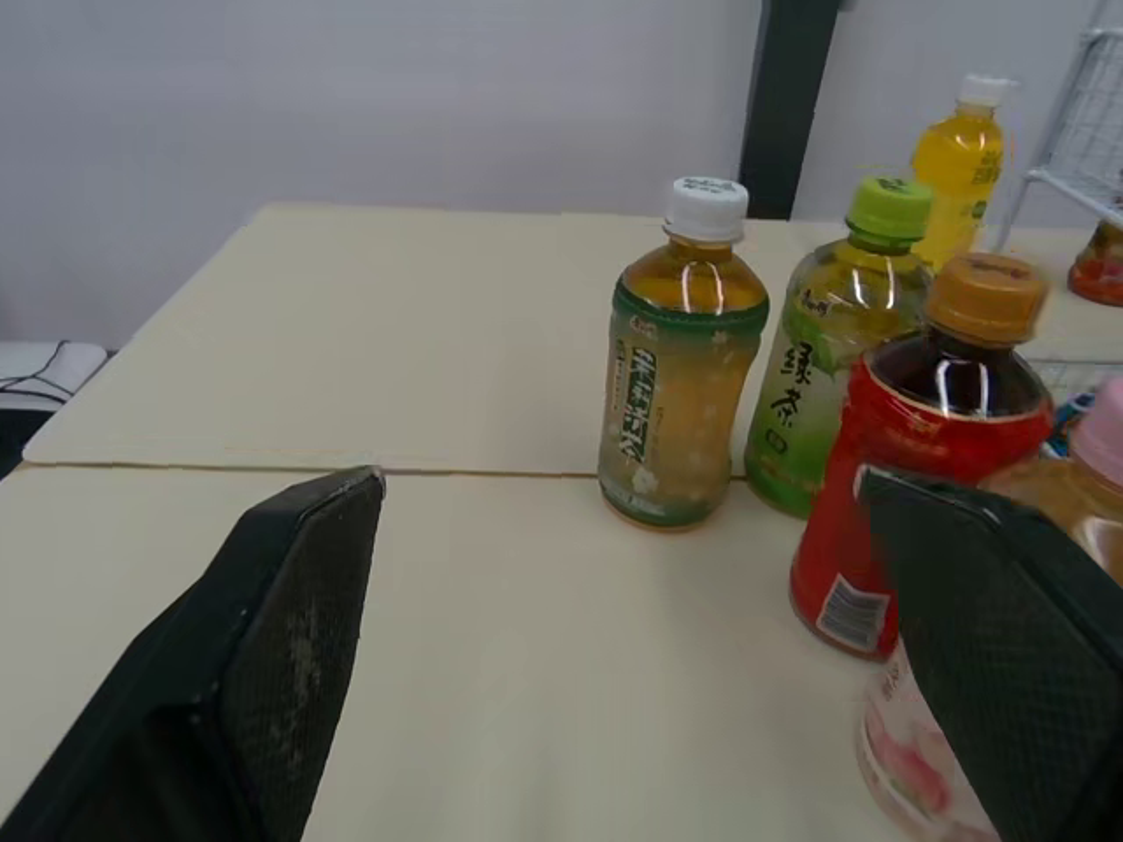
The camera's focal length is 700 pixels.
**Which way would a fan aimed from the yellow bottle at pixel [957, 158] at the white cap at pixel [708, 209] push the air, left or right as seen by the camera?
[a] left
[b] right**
[a]

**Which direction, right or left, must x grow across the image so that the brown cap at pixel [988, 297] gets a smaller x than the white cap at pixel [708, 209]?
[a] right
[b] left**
[b]

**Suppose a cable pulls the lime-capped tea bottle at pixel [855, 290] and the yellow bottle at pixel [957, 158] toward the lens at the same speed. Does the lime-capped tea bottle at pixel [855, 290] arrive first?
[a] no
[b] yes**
[b]

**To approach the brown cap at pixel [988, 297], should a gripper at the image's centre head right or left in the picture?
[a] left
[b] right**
[b]

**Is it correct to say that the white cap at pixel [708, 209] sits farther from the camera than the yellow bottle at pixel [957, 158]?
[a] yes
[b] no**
[b]

